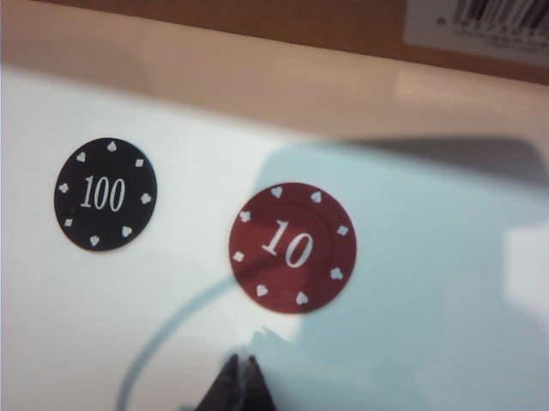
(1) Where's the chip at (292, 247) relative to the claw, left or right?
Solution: right
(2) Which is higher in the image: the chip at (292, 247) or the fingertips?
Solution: the chip at (292, 247)
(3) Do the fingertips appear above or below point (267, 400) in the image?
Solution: above
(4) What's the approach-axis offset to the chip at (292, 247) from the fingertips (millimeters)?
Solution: about 30 mm
